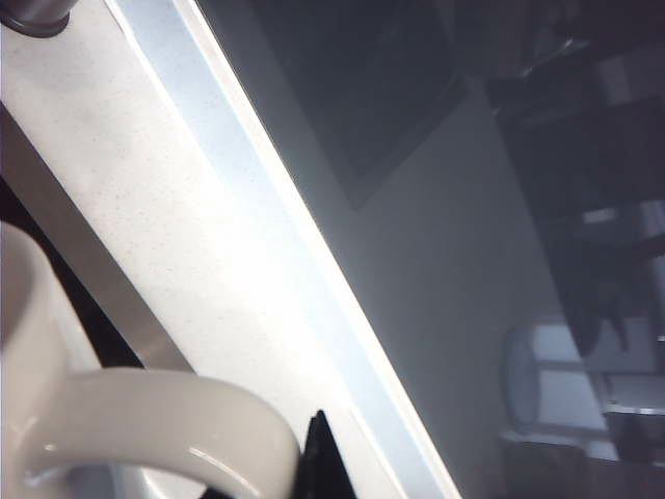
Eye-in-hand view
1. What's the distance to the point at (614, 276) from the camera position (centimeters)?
26.9
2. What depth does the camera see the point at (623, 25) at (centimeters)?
20.5
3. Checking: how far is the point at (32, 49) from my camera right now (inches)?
10.9
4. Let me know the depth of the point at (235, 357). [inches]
13.9
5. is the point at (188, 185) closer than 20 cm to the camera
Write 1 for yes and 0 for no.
0
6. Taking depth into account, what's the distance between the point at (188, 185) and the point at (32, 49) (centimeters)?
12.0
